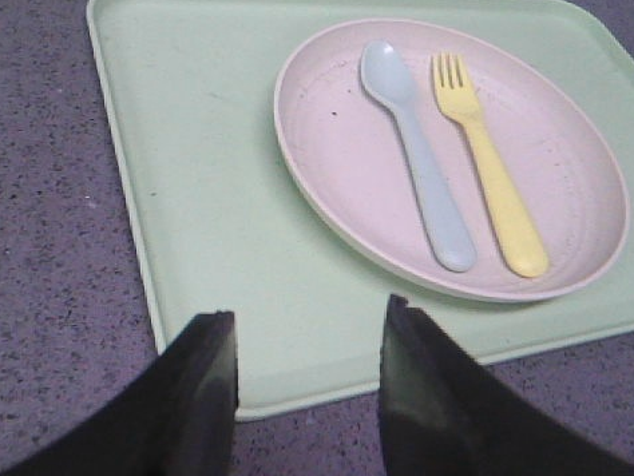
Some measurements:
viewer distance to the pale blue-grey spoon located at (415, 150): 35.5 cm
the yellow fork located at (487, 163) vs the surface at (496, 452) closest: the surface at (496, 452)
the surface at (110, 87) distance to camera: 33.2 cm
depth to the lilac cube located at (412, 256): not in this picture
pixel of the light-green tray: (189, 150)
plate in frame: true
